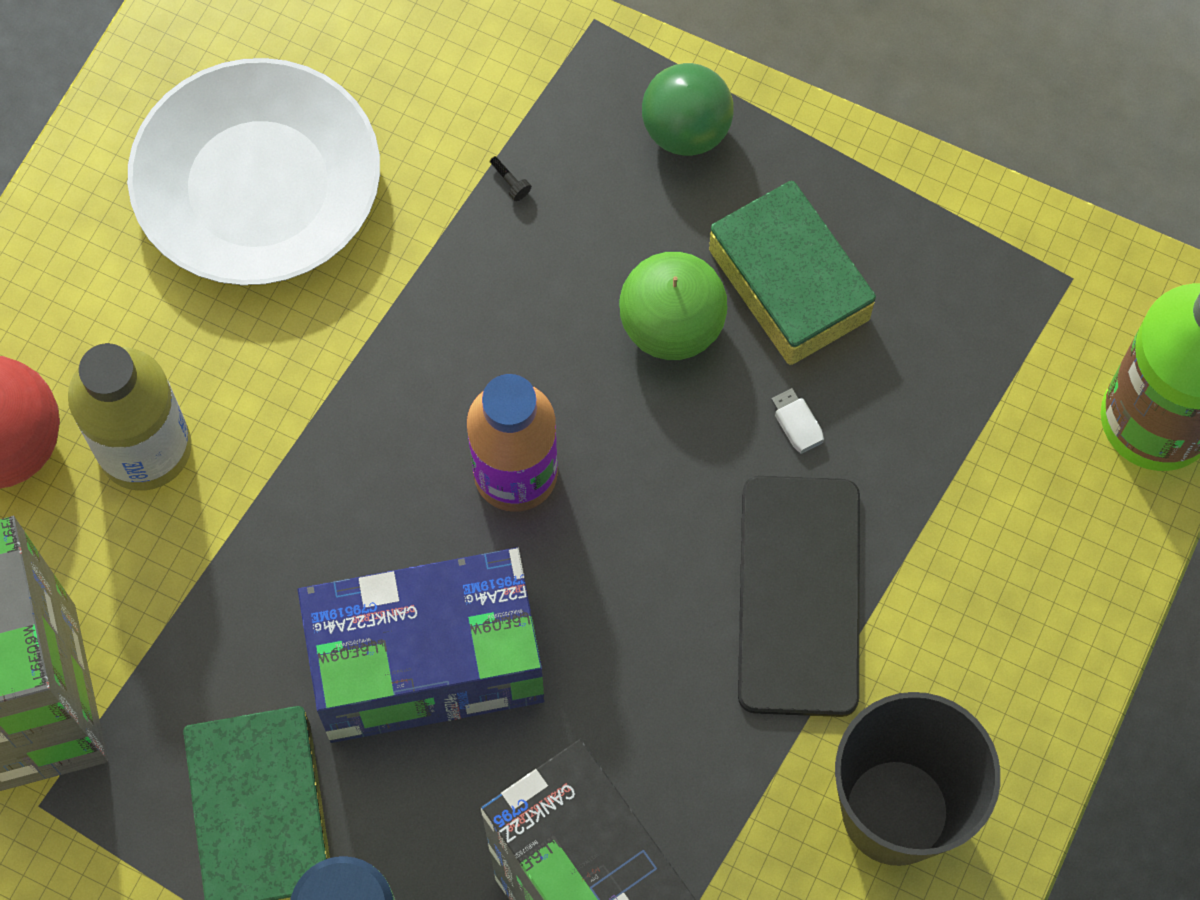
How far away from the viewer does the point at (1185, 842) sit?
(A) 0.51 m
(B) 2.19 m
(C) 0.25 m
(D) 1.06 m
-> (B)
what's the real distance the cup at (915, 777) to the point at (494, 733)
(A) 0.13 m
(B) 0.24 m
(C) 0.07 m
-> (B)
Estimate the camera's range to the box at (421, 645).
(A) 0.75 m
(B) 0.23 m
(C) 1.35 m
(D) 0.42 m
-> (C)
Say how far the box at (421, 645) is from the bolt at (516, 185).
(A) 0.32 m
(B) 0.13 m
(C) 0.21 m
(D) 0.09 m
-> (A)
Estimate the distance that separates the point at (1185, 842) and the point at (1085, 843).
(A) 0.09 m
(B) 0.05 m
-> (A)
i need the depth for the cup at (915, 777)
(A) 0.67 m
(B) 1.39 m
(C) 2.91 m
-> (B)
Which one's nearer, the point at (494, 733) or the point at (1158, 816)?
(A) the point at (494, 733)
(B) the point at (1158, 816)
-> (A)
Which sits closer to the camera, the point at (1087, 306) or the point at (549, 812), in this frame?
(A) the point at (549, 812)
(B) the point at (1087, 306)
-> (A)
